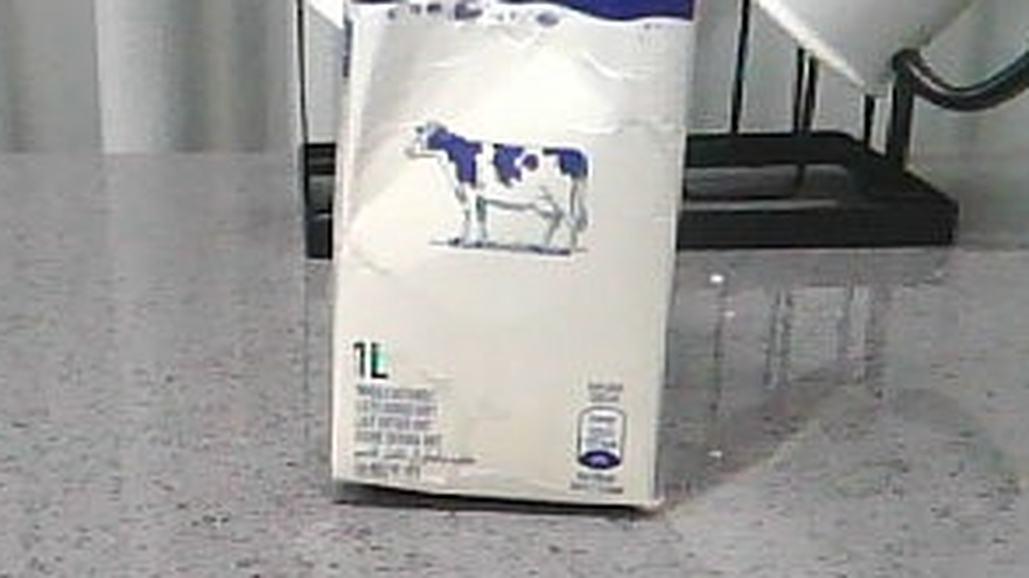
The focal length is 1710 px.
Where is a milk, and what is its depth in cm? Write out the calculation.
Pixel: (516, 127)
Edges: (344, 73), (686, 103)
Size in the image = √((686 − 344)² + (103 − 73)²) = 343 px
Physical size ≈ 7.1 cm
Distance from the camera = focal length × physical size ÷ size in the image = 1710 × 7.1 ÷ 343 = 35.4 cm
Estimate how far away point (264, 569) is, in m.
0.369
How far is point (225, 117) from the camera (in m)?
0.779
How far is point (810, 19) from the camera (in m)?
0.548
